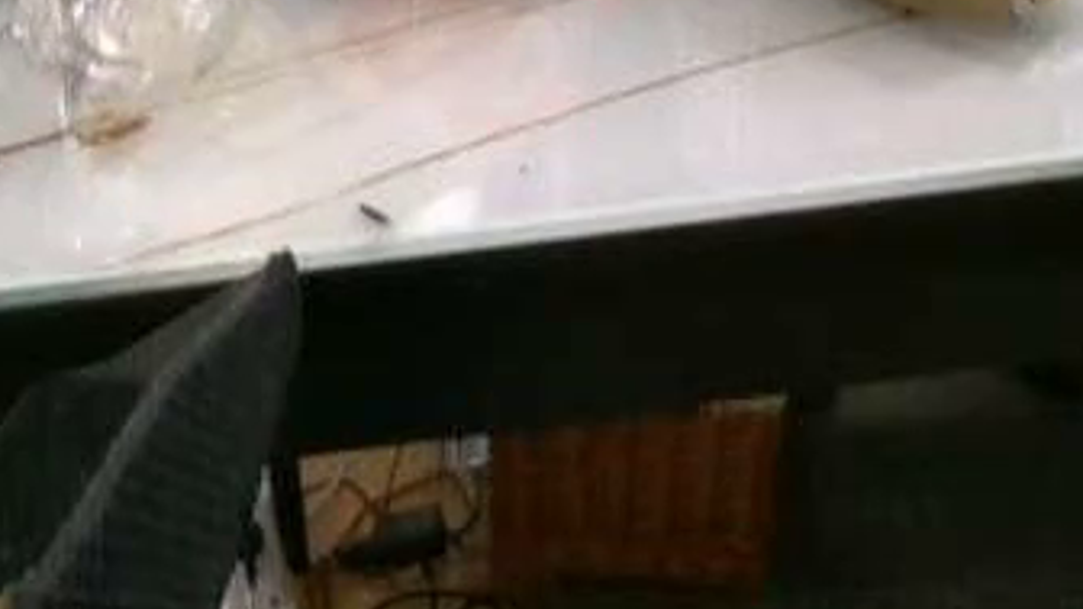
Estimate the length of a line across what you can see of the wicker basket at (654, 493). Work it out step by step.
Physical span ≈ 29.4 cm
Endpoints: (494, 493), (778, 493)
Span in pixels = 778 - 494 = 284 px
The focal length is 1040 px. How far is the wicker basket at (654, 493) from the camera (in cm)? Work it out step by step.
Distance from the camera = focal length × physical span / span in pixels = 1040 × 29.4 / 284 = 107.7 cm
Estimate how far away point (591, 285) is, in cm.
22.4
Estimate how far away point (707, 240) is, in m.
0.222
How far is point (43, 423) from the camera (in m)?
0.087
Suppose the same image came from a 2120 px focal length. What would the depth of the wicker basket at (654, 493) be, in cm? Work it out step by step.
Distance from the camera = focal length × physical span / span in pixels = 2120 × 29.4 / 284 = 219.5 cm
